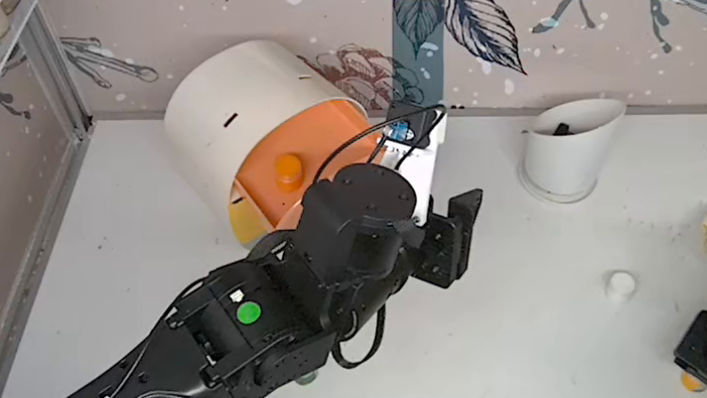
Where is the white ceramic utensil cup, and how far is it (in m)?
(563, 147), 1.062 m
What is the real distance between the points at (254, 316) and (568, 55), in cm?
89.3
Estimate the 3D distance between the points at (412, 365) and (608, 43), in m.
0.625
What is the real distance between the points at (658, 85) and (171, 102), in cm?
79.7
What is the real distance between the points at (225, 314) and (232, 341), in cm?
1.8
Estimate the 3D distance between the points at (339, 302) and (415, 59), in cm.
76.6
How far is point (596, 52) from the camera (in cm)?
120.7
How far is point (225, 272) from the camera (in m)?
0.497
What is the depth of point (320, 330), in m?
0.485
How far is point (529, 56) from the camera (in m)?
1.212
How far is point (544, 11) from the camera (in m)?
1.153
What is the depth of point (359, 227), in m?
0.457
